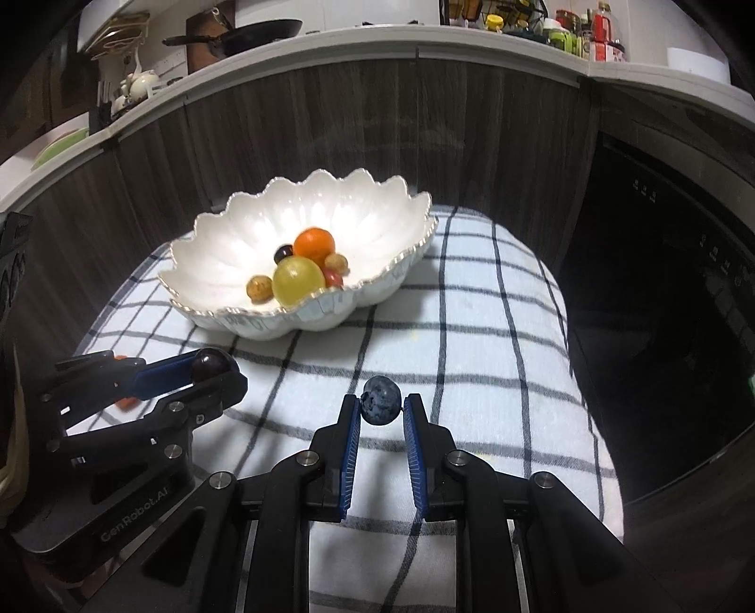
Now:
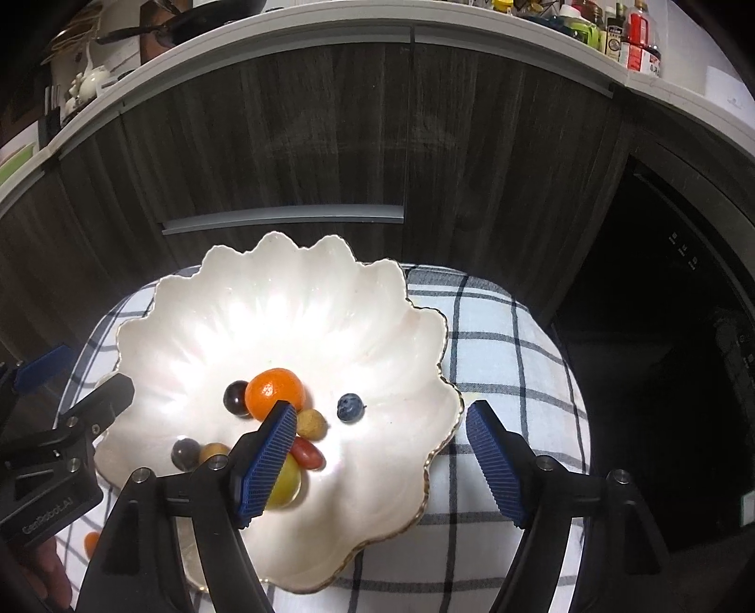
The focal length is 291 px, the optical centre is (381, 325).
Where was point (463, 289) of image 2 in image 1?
[454, 214]
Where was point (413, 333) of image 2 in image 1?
[411, 210]
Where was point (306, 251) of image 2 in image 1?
[339, 181]
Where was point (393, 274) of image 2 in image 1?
[399, 185]
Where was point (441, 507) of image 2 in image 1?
[433, 318]
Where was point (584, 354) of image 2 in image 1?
[582, 314]
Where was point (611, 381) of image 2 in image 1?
[606, 329]
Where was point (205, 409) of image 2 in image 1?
[256, 272]
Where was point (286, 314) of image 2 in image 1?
[324, 222]
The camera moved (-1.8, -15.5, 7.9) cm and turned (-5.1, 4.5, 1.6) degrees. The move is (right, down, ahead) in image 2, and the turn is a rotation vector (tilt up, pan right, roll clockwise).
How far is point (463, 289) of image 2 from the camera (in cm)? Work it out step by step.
In image 1: (454, 214)
Lens distortion: too large to triangulate
Depth by eye ≈ 29.6 cm
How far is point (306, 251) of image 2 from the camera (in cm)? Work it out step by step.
In image 1: (339, 181)
Lens distortion: too large to triangulate
Depth by eye ≈ 25.3 cm
